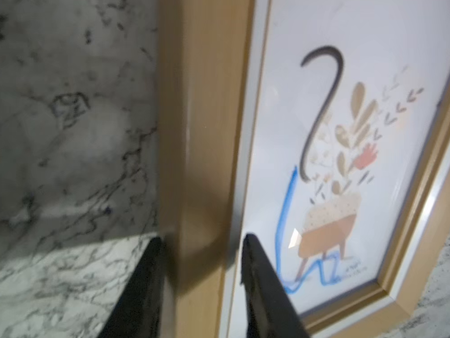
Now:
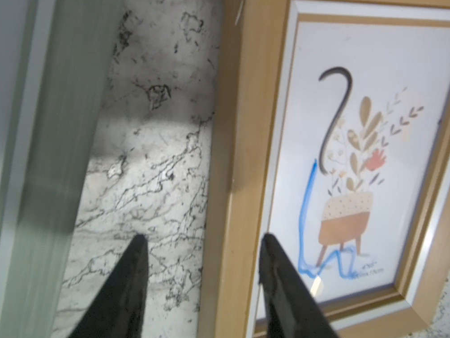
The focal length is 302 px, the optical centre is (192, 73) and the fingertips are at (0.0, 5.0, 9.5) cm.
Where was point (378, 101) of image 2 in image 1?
[373, 87]
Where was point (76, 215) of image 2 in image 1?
out of view
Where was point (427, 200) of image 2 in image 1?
[420, 192]
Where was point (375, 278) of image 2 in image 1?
[358, 278]
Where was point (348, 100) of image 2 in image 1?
[337, 89]
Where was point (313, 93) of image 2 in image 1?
[293, 83]
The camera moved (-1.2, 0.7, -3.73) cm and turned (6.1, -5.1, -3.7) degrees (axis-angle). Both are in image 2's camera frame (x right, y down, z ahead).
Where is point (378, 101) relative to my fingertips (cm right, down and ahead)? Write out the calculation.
Same point in image 1: (373, 87)
Lens distortion: small
Without the rotation = (373, 87) rotated by (-6.1, 5.1, 3.7) degrees = (412, 135)
Parallax in x = 412 - 378 = 34 px
Pixels from centre = 412 - 192 = 220 px
Depth = (focal length · move right - pixels from centre · move ahead) / parallax = (302 · (-1.2) - 220 · (-3.73)) / 34 = (-362.4 - (-820.6)) / 34 = 458.2 / 34 = 13.5 cm
Right of the camera = (x - centre x) · depth / focal length = (378 - 192) · 13.5 / 302 = 8.3 cm
Down from the camera = (y - centre y) · depth / focal length = (101 - 73) · 13.5 / 302 = 1.3 cm
Offset = (right, down, depth) - fingertips = (8.3, 1.3, 13.5) - (0.0, 5.0, 9.5) = (8.3, -3.7, 4.0) cm
Between the fingers? no
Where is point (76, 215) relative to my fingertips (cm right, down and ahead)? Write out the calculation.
Same point in image 1: out of view, so can't triangulate
Depth by eye ≈ 11.2 cm
Right of the camera ≈ -4.3 cm
Down from the camera ≈ 4.9 cm
Offset = (right, down, depth) - fingertips = (-4.3, 4.9, 11.2) - (0.0, 5.0, 9.5) = (-4.3, -0.1, 1.7) cm
Between the fingers? no
